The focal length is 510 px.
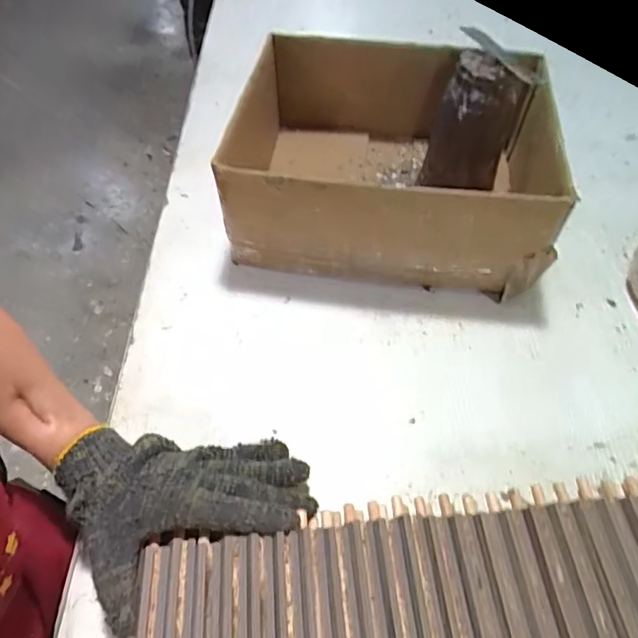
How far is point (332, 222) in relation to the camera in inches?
18.36

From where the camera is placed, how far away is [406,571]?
33.2 centimetres

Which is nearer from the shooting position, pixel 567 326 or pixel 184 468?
pixel 184 468

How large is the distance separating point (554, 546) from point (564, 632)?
5.0 cm

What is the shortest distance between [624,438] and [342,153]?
0.435 metres

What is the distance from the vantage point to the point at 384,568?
1.093ft

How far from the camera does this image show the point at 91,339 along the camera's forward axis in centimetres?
149.3

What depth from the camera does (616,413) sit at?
1.472 ft

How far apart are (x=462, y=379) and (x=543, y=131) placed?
268 millimetres

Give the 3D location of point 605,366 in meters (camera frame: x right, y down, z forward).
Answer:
(0.269, 0.045, 0.475)

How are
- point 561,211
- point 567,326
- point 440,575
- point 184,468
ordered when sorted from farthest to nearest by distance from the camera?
1. point 567,326
2. point 561,211
3. point 184,468
4. point 440,575

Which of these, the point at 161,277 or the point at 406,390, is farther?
the point at 161,277

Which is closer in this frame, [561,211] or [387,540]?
[387,540]

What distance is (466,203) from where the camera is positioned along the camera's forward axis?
0.431 m

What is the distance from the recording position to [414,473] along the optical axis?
41.6 cm

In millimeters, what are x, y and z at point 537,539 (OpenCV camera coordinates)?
(147, 149, 341)

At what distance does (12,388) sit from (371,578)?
0.283 meters

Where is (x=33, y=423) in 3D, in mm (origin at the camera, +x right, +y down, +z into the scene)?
(-209, 76, 369)

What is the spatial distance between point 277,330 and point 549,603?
1.014 feet

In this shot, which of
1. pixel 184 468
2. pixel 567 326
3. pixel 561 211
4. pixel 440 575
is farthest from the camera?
pixel 567 326

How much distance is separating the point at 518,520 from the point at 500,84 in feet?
1.255

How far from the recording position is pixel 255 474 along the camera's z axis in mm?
384

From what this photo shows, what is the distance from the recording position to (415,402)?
453 millimetres
